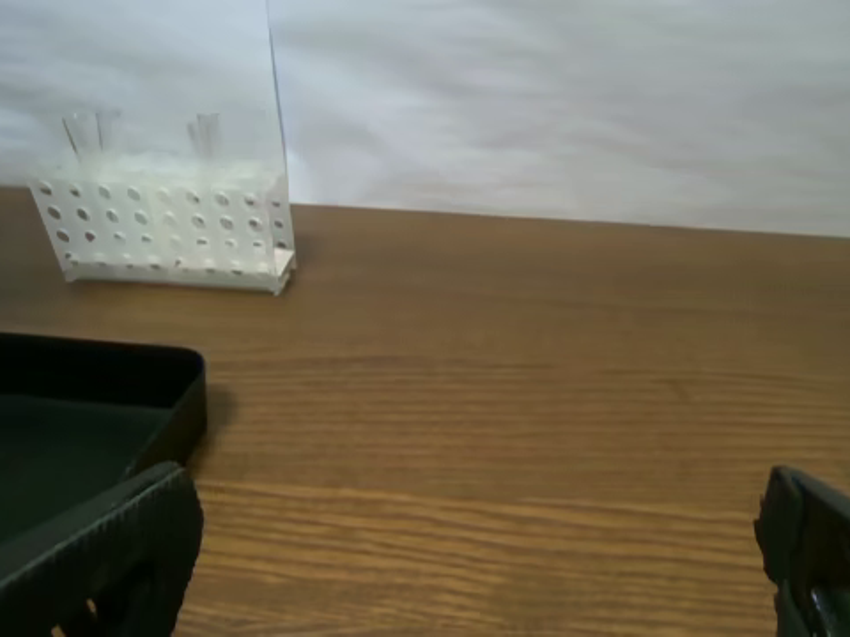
In the left-right direction, the tray at pixel (x=48, y=414) is displaced from the claw by 25.4 centimeters to the left.
The forward distance from the fingertips along the gripper's axis to the tray at pixel (x=48, y=414) is 19.3 centimeters.
